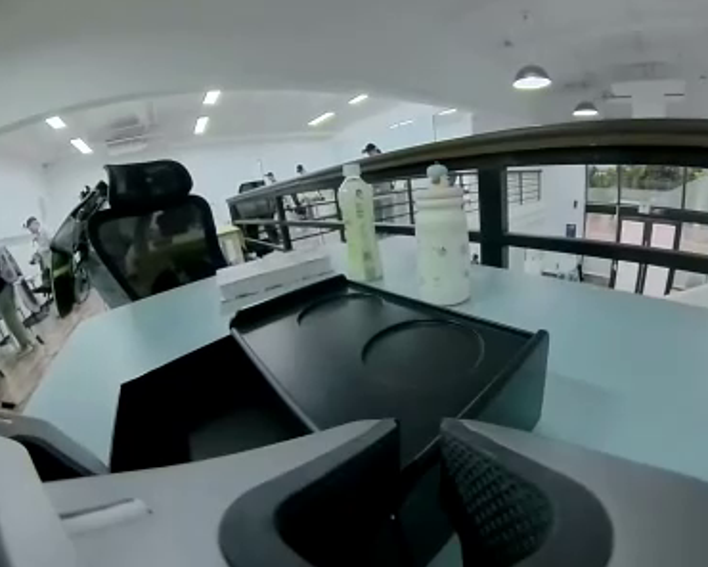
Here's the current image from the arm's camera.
Report the depth value at the box @ 406,355. -> That's 20 cm.
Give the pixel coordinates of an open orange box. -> There isn't an open orange box in this view.
